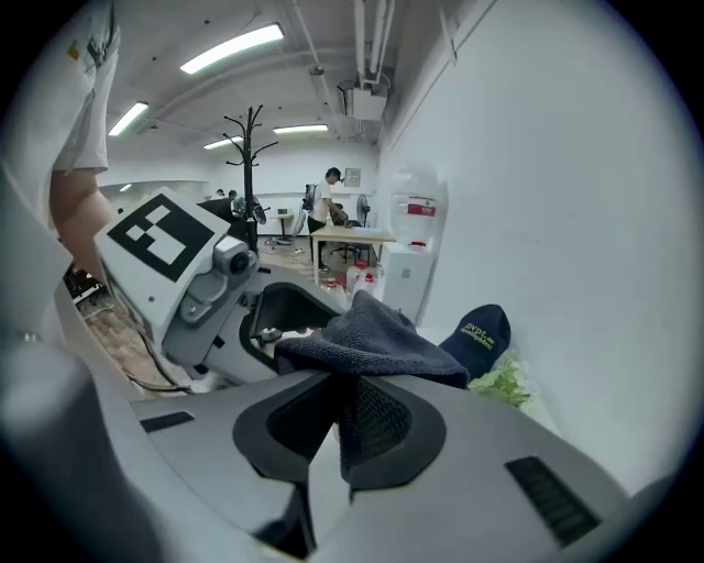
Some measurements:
Point (273, 316) sits 0.16 m from the camera.
Point (339, 196) lies at roughly 4.21 m from the camera.
Depth comparison of point (341, 293) and point (248, 225): the farther is point (341, 293).
The z-distance from the camera to point (311, 343) is 0.10 m.
The photo places point (249, 274) at a depth of 0.12 m.
In camera coordinates, point (492, 252) has a depth of 0.51 m.
